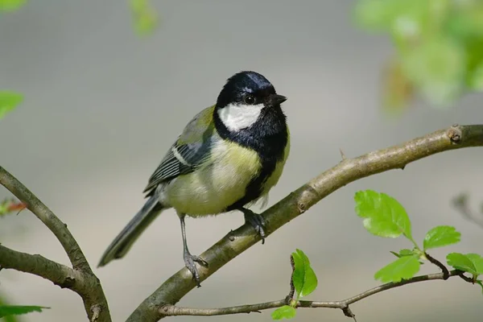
Distance of the bird seen at (x=216, y=164) from the lens?
approx. 55.1 cm
